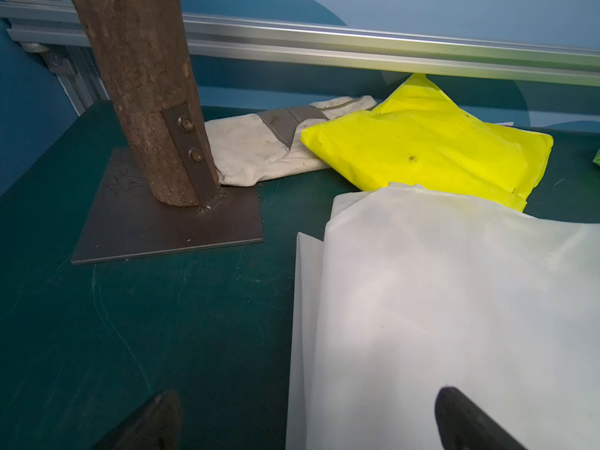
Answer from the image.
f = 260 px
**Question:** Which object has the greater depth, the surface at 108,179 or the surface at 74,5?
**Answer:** Looks like the surface at 108,179.

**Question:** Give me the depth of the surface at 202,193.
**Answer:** It's 24 cm away.

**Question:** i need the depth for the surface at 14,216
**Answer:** That's 24 cm.

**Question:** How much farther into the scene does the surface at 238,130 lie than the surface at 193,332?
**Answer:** About 13 cm.

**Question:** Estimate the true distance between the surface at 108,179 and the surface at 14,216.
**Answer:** My estimate is 8 cm.

